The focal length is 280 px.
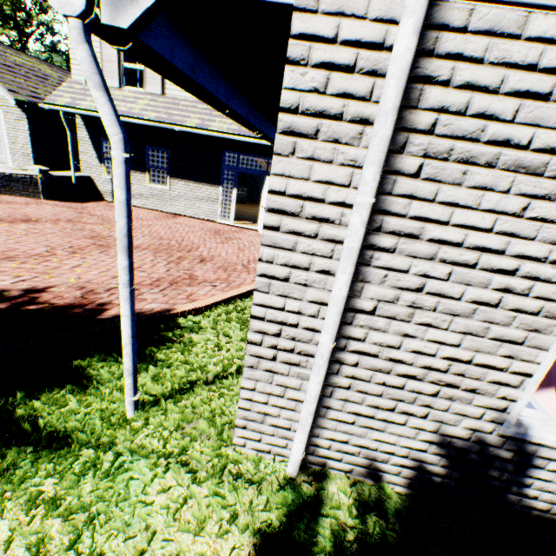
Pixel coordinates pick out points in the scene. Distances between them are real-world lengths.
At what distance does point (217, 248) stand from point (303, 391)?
7.06 metres

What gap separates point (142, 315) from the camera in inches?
170

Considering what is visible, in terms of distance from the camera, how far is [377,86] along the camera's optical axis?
153cm

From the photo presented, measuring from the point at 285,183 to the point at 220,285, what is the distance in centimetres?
459

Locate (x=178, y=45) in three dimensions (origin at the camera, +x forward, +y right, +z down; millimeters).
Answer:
(2240, -802, -1873)

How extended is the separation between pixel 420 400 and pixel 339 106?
2179 millimetres

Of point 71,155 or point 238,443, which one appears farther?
point 71,155

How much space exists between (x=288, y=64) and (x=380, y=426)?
2.69 m

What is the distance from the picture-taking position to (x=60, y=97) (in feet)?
34.3

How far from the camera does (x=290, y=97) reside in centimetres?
160

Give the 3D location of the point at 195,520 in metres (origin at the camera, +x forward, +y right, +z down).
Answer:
(2.16, -0.65, 1.89)

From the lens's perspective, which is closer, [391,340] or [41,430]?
[391,340]

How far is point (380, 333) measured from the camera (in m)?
2.04

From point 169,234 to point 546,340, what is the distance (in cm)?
940

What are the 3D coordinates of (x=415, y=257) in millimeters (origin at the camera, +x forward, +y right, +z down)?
(1819, 901, -134)

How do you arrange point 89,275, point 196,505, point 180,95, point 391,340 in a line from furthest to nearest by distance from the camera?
point 180,95, point 89,275, point 196,505, point 391,340

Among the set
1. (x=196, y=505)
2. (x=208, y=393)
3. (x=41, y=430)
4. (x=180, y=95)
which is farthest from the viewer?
(x=180, y=95)

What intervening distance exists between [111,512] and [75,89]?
1415 cm

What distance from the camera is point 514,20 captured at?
1.36 metres

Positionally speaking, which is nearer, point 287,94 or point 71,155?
point 287,94

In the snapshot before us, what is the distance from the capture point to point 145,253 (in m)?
7.12

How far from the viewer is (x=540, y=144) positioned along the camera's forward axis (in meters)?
1.52

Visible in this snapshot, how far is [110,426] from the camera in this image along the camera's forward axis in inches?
106
